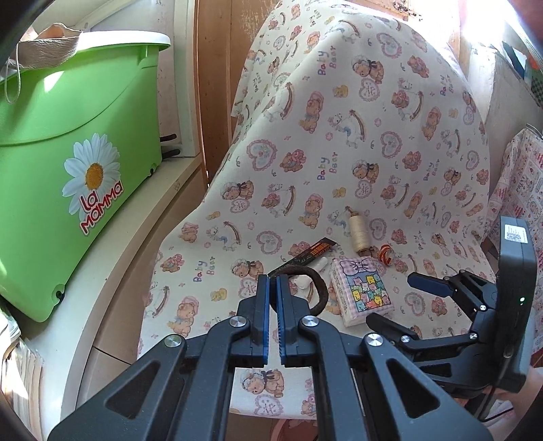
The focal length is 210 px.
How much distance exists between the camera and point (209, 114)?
20.34 inches

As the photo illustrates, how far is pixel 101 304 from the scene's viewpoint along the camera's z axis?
0.569 ft

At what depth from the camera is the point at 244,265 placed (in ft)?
0.806

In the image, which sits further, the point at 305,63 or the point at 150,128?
the point at 150,128

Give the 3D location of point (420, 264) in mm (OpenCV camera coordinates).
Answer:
(226, 58, 250)

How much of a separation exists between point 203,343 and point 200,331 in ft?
0.444

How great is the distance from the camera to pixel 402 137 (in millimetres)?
207

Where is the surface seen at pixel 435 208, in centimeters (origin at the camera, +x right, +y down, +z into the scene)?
(28.4, -3.2, 27.6)

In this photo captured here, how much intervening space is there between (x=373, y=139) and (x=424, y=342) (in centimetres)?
22.1

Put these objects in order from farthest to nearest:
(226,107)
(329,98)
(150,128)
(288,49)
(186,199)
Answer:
1. (226,107)
2. (186,199)
3. (150,128)
4. (288,49)
5. (329,98)

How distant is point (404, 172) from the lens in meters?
0.236

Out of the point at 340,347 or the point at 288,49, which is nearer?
the point at 340,347

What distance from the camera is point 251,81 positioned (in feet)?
1.079

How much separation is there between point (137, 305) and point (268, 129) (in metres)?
0.292

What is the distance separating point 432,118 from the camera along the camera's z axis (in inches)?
7.09

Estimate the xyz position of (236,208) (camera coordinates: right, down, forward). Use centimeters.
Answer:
(-4.1, -2.2, 25.6)

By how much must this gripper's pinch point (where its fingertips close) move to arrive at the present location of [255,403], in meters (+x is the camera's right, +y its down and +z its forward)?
(-0.012, 0.119, 0.002)

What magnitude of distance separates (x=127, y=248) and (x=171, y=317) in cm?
11.7

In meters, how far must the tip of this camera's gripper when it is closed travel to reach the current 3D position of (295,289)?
0.105

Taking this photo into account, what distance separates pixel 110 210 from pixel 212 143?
0.408m

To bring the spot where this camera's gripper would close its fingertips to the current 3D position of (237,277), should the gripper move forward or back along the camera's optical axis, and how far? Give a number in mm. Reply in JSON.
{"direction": "forward", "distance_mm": 103}

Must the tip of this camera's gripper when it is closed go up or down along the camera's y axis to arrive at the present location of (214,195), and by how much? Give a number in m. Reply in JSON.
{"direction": "up", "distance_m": 0.069}

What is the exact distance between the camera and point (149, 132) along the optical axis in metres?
0.300

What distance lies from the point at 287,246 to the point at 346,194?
10.5cm

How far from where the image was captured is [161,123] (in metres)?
0.363

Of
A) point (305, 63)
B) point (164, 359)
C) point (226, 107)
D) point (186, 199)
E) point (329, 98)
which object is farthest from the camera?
point (226, 107)

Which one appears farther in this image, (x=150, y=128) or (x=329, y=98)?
(x=150, y=128)
